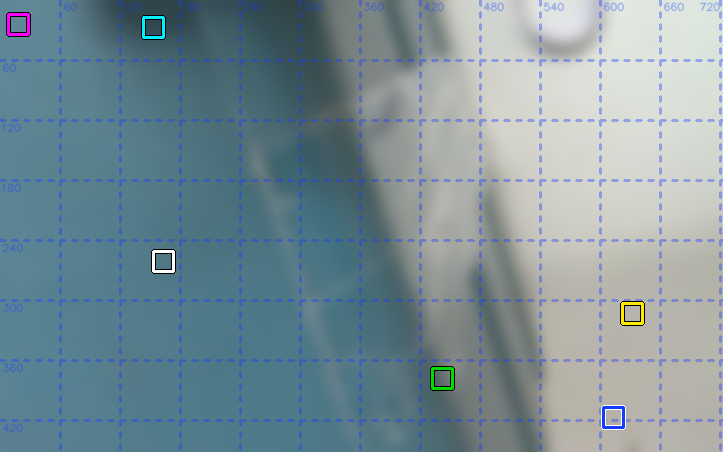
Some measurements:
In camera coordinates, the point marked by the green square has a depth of 3.6 inches.
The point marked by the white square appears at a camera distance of 4.0 inches.
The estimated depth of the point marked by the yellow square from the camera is 12.5 inches.
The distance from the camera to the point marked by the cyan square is 3.6 inches.
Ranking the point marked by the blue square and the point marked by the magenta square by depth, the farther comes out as the point marked by the blue square.
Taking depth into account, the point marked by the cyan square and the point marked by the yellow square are 11.0 inches apart.
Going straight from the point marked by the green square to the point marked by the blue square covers 10.7 inches.
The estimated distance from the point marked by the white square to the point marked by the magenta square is 1.7 inches.
